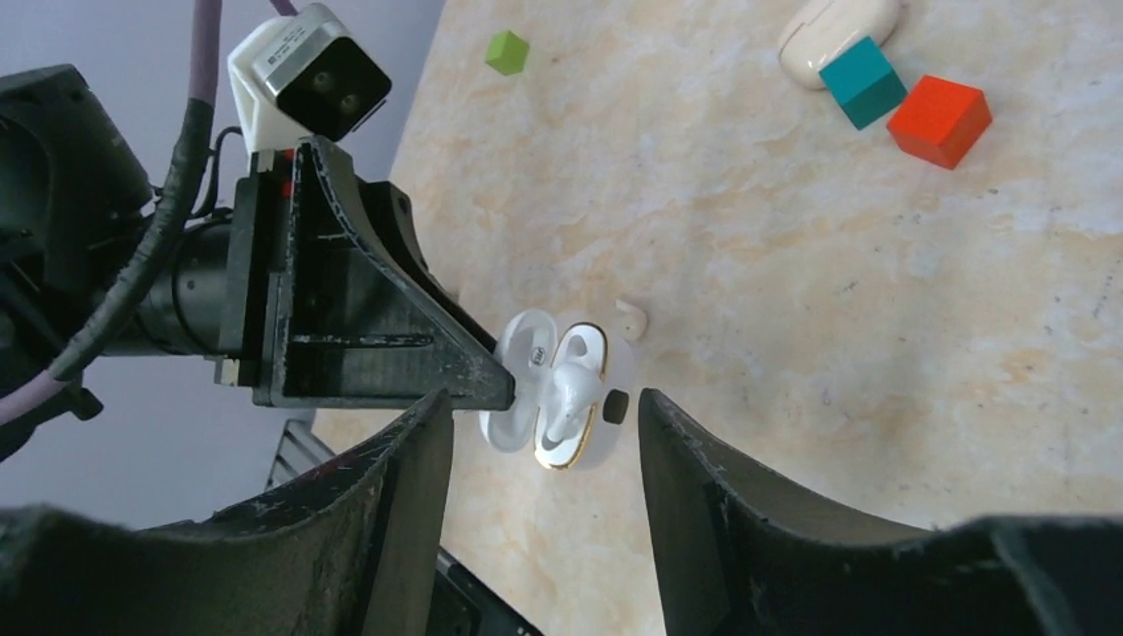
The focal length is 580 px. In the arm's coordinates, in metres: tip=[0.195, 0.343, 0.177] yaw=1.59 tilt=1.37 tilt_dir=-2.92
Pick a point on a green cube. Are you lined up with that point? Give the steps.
Green cube: pixel (509, 49)
Where the gripper would land if it went straight down: (808, 471)
Gap right in the image ≈ -0.176 m
Gap up in the image ≈ 0.369 m
Image right, in the arm's axes = (cos(yaw), sin(yaw)) = (cos(1.59), sin(1.59)) = (-0.019, 1.000)
Image up, in the arm's axes = (-sin(yaw), cos(yaw)) = (-1.000, -0.019)
Move = gap right · image right + gap up · image up = -0.176 · (-0.019, 1.000) + 0.369 · (-1.000, -0.019) = (-0.366, -0.183) m
Goal = tip + move = (0.195, 0.343) + (-0.366, -0.183) = (-0.171, 0.160) m
Distance to move = √((-0.366)² + (-0.183)²) = 0.409 m
Lined up (within 0.02 m)? 0.409 ≥ 0.02, so no
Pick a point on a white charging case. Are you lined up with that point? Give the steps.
White charging case: pixel (571, 370)
Where the gripper would land if it went straight down: (808, 471)
Gap right in the image ≈ -0.029 m
Gap up in the image ≈ 0.025 m
Image right, in the arm's axes = (cos(yaw), sin(yaw)) = (cos(1.59), sin(1.59)) = (-0.019, 1.000)
Image up, in the arm's axes = (-sin(yaw), cos(yaw)) = (-1.000, -0.019)
Move = gap right · image right + gap up · image up = -0.029 · (-0.019, 1.000) + 0.025 · (-1.000, -0.019) = (-0.024, -0.029) m
Goal = tip + move = (0.195, 0.343) + (-0.024, -0.029) = (0.171, 0.314) m
Distance to move = √((-0.024)² + (-0.029)²) = 0.038 m
Lined up (within 0.02 m)? 0.038 ≥ 0.02, so no
